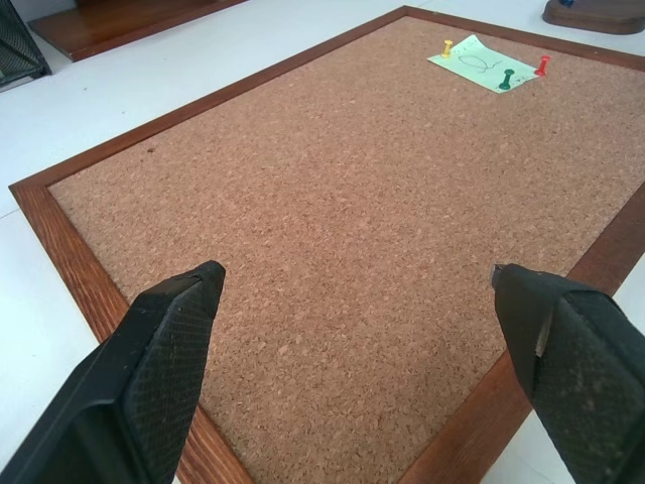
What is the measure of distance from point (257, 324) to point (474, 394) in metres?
0.089

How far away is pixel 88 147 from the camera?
297 mm

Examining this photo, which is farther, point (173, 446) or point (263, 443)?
point (263, 443)

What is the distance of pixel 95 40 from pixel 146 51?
7.1 centimetres

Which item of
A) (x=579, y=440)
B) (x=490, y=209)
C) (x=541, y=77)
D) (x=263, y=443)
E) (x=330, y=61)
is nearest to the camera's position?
(x=579, y=440)

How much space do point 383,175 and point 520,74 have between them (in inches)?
6.32

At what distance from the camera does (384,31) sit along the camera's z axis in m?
0.374

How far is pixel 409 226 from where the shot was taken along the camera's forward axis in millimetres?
198

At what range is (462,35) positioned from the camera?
35.0 cm

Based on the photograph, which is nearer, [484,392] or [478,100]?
[484,392]

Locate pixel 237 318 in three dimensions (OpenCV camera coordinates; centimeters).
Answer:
(-3.7, 3.0, 17.2)

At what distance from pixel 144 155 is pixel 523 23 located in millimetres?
376

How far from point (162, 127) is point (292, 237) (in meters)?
0.157

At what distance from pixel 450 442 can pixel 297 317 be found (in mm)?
74

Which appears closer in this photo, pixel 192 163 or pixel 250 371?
pixel 250 371

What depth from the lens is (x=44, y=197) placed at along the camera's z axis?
0.245m

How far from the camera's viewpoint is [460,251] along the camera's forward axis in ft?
0.605

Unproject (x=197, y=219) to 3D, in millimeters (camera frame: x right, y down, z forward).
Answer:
(-69, -16, 217)

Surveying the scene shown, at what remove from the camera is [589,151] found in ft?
0.738

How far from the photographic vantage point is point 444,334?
0.157 m

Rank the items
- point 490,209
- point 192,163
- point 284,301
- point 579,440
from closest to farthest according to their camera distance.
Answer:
point 579,440, point 284,301, point 490,209, point 192,163

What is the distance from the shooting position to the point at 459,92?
284 millimetres

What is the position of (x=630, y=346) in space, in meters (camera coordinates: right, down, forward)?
(0.048, 0.015, 0.060)
